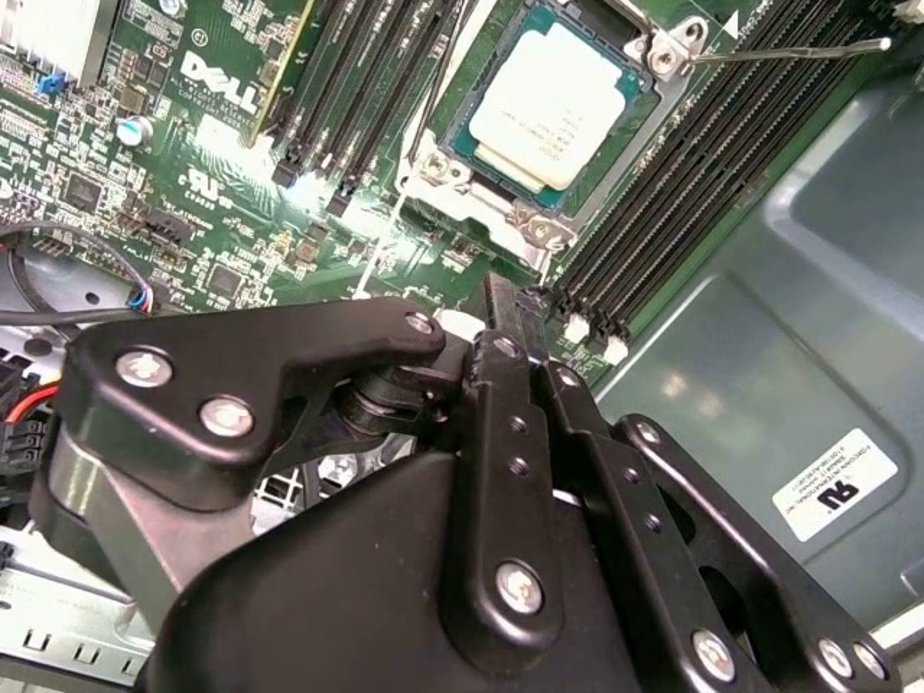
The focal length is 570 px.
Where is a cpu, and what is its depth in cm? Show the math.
Position in the image: (556, 101)
Endpoints: (498, 73), (601, 142)
Apparent span = √((601 − 498)² + (142 − 73)²) = 124 px
Actual span ≈ 4.3 cm
Distance = focal length × actual span ÷ apparent span = 570 × 4.3 ÷ 124 = 19.8 cm
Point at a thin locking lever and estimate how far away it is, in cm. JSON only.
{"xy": [786, 52], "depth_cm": 14.9}
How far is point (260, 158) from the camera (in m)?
0.188
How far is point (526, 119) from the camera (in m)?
0.194
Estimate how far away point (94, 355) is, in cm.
6.6
